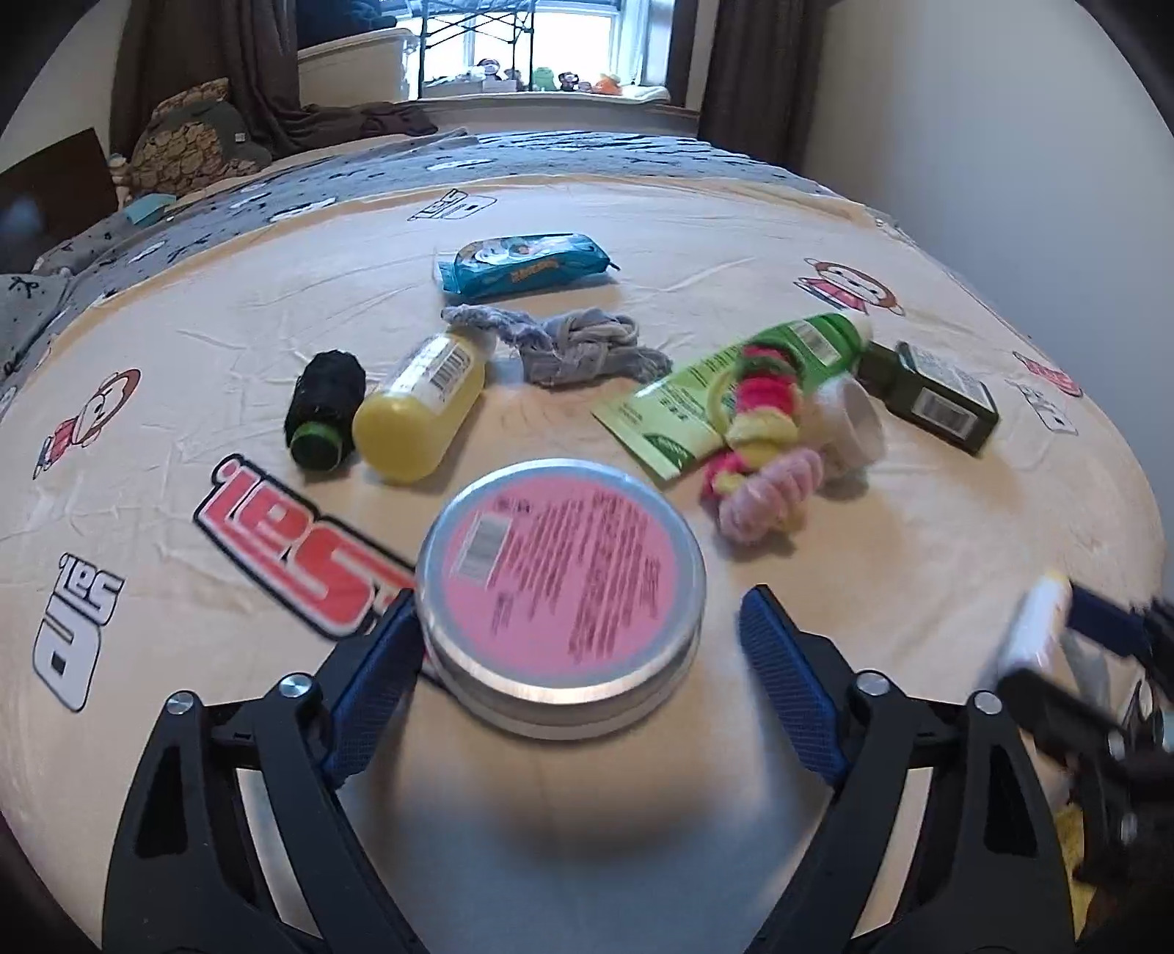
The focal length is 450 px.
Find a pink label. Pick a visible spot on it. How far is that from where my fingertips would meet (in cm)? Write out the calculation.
Where the fingertips would meet: at (588, 591), depth ~ 13.1 cm
Pink label: at (561, 588), depth ~ 9.3 cm
Ahead = object depth - fingertip depth = 9.3 - 13.1 = -3.8 cm
Right of the fingertips ~ -0.6 cm
Down from the fingertips ~ -1.1 cm
Total distance = sqrt(ahead**2 + right**2 + down**2) = sqrt((-3.8)**2 + (-0.6)**2 + (-1.1)**2) = 4.0 cm
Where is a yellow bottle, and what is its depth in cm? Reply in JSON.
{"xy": [421, 401], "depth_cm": 12.9}
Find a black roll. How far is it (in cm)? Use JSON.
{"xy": [322, 407], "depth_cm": 12.9}
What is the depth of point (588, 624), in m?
0.088
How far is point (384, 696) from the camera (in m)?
0.079
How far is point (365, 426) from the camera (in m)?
0.125
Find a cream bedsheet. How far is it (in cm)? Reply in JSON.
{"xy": [917, 558], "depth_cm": 12.9}
